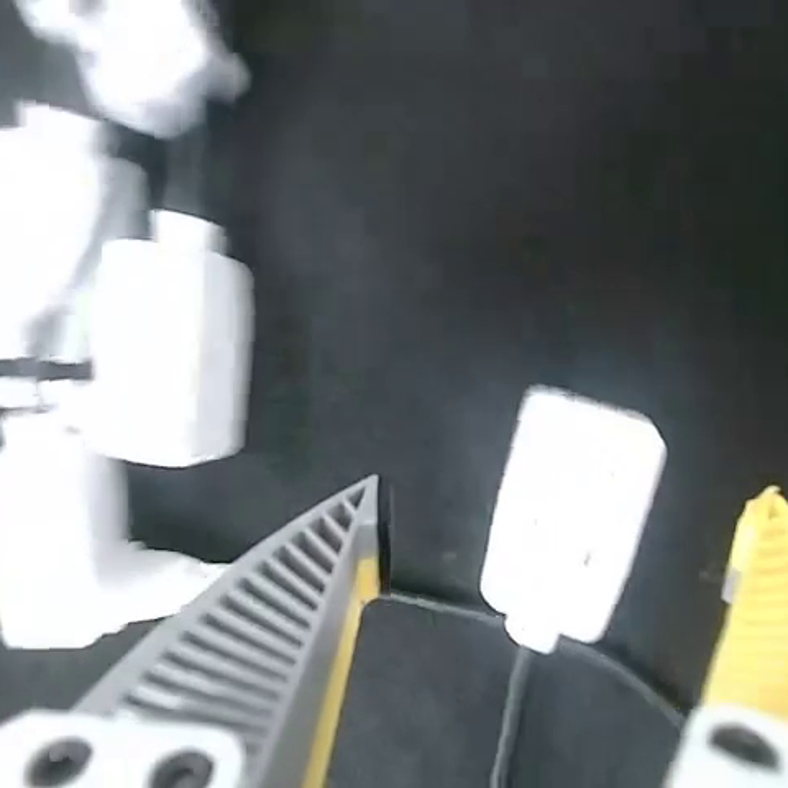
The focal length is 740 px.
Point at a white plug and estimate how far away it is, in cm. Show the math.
Pixel: (575, 476)
Endpoints: (530, 649), (601, 405)
Size in pixels = √((601 − 530)² + (649 − 405)²) = 254 px
Actual size ≈ 6.3 cm
Distance from the camera = focal length × actual size ÷ size in pixels = 740 × 6.3 ÷ 254 = 18.4 cm
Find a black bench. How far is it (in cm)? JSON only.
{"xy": [657, 197], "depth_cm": 17.0}
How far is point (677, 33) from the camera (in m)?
0.165
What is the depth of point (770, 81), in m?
0.164
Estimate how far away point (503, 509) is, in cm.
18.1
